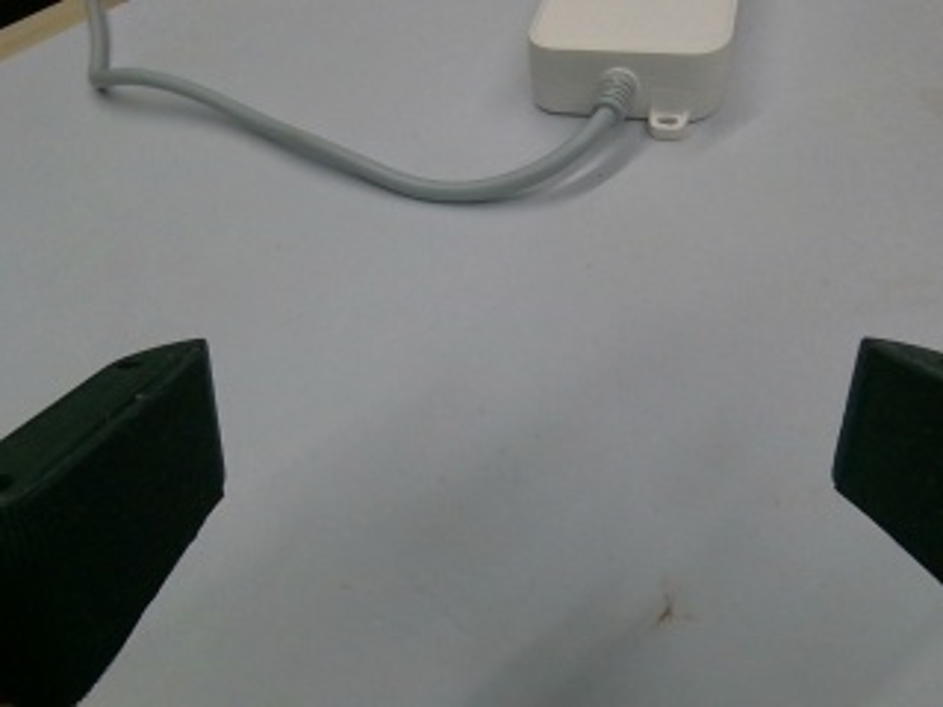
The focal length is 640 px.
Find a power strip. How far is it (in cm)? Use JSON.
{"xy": [655, 36], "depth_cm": 21.9}
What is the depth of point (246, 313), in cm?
21.6
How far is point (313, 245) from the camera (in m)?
0.228
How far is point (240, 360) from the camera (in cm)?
20.5
